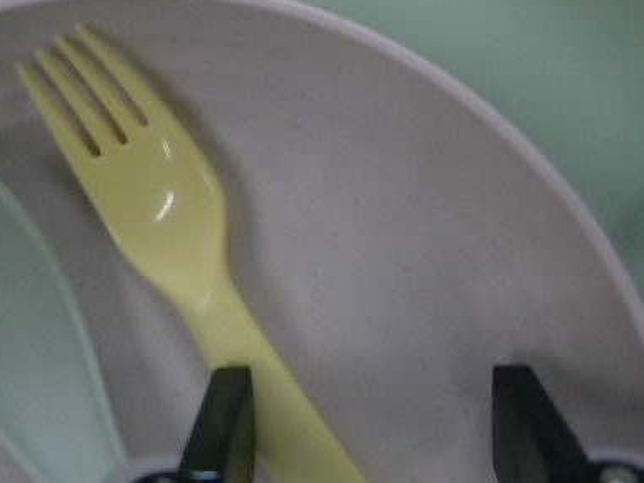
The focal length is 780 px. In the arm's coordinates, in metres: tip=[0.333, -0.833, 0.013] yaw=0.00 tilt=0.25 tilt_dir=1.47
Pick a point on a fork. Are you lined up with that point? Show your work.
Fork: pixel (140, 169)
Where the gripper would land: (372, 412)
Gap right in the image ≈ -0.045 m
Gap up in the image ≈ 0.049 m
Image right, in the arm's axes = (cos(yaw), sin(yaw)) = (cos(0.00), sin(0.00)) = (1.000, 0.000)
Image up, in the arm's axes = (-sin(yaw), cos(yaw)) = (0.000, 1.000)
Move = gap right × image right + gap up × image up = -0.045 × (1.000, 0.000) + 0.049 × (0.000, 1.000) = (-0.045, 0.049) m
Target = tip + move = (0.333, -0.833) + (-0.045, 0.049) = (0.288, -0.784) m
Length of the move = √((-0.045)² + 0.049²) = 0.067 m
Lined up (within 0.02 m)? 0.067 ≥ 0.02, so no
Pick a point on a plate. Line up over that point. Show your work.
Plate: pixel (414, 253)
Where the gripper would land: (372, 412)
Gap right in the image ≈ 0.009 m
Gap up in the image ≈ 0.032 m
Image right, in the arm's axes = (cos(yaw), sin(yaw)) = (cos(0.00), sin(0.00)) = (1.000, 0.000)
Image up, in the arm's axes = (-sin(yaw), cos(yaw)) = (0.000, 1.000)
Move = gap right × image right + gap up × image up = 0.009 × (1.000, 0.000) + 0.032 × (0.000, 1.000) = (0.009, 0.032) m
Target = tip + move = (0.333, -0.833) + (0.009, 0.032) = (0.342, -0.801) m
Length of the move = √(0.009² + 0.032²) = 0.033 m
Lined up to begin with (within 0.02 m)? 0.033 ≥ 0.02, so no
